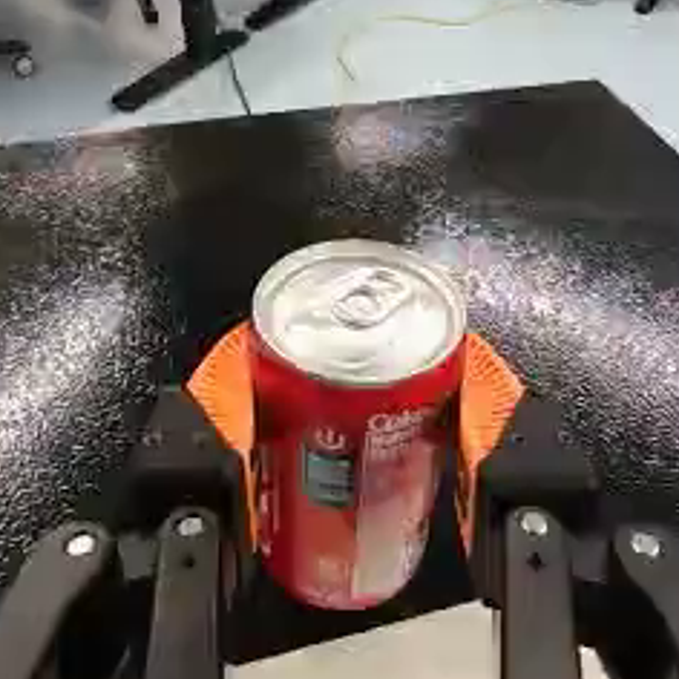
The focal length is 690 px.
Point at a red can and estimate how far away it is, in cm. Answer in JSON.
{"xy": [361, 320], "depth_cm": 13.3}
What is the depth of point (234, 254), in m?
0.362
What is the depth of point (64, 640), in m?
0.110
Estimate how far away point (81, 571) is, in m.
0.118
